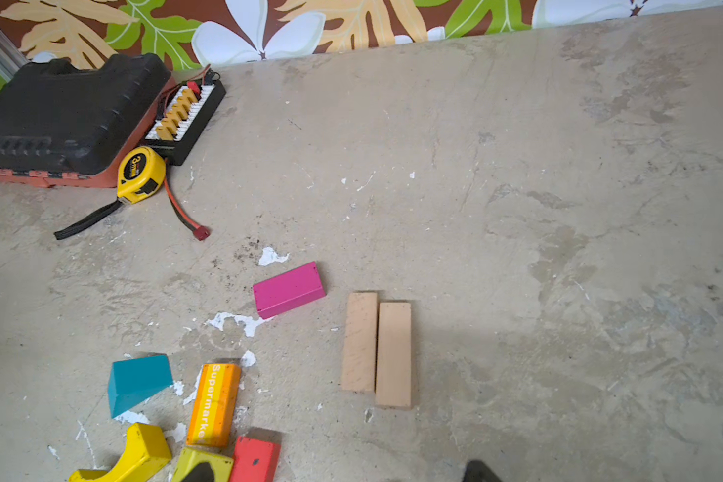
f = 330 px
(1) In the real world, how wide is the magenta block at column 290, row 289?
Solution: 0.031 meters
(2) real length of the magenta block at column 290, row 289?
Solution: 0.060 meters
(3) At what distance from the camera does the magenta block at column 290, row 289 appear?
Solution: 0.292 meters
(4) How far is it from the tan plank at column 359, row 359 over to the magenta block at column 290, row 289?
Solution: 0.086 meters
